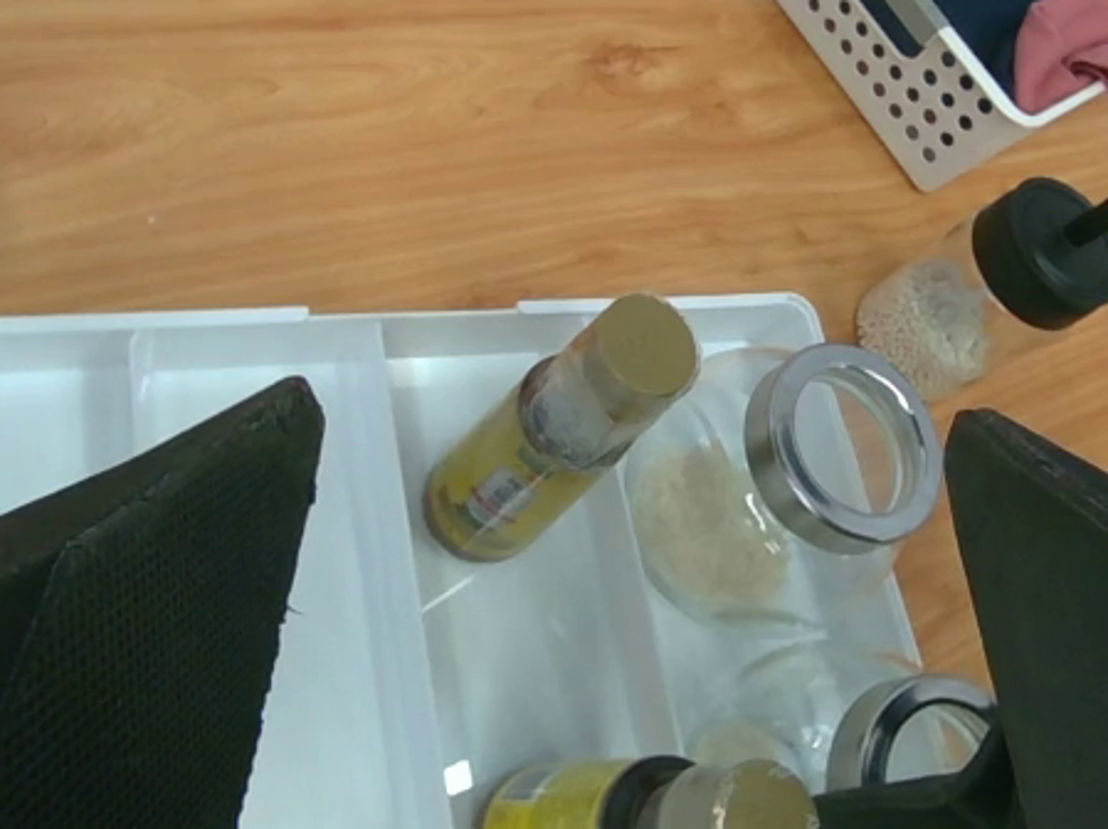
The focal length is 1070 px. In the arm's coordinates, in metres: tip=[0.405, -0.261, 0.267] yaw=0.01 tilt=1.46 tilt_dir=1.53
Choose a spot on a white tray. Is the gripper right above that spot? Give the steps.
White tray: pixel (467, 669)
Where the gripper would land: (336, 720)
Offset right in the image: about 0.041 m
Offset up in the image: about 0.021 m
Image right, in the arm's axes = (cos(yaw), sin(yaw)) = (cos(0.01), sin(0.01)) = (1.000, 0.010)
Image up, in the arm's axes = (-sin(yaw), cos(yaw)) = (-0.010, 1.000)
Move = offset right * image right + offset up * image up = 0.041 * (1.000, 0.010) + 0.021 * (-0.010, 1.000) = (0.041, 0.021) m
Target = tip + move = (0.405, -0.261) + (0.041, 0.021) = (0.446, -0.240) m
Distance to move = sqrt(0.041^2 + 0.021^2) = 0.046 m
Lined up (within 0.02 m)? 0.046 >= 0.02, so no
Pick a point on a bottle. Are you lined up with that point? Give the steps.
Bottle: pixel (534, 457)
Where the gripper would land: (336, 720)
Offset right in the image: about 0.030 m
Offset up in the image: about 0.058 m
Image right, in the arm's axes = (cos(yaw), sin(yaw)) = (cos(0.01), sin(0.01)) = (1.000, 0.010)
Image up, in the arm's axes = (-sin(yaw), cos(yaw)) = (-0.010, 1.000)
Move = offset right * image right + offset up * image up = 0.030 * (1.000, 0.010) + 0.058 * (-0.010, 1.000) = (0.029, 0.058) m
Target = tip + move = (0.405, -0.261) + (0.029, 0.058) = (0.434, -0.203) m
Distance to move = sqrt(0.029^2 + 0.058^2) = 0.065 m
Lined up (within 0.02 m)? 0.065 >= 0.02, so no
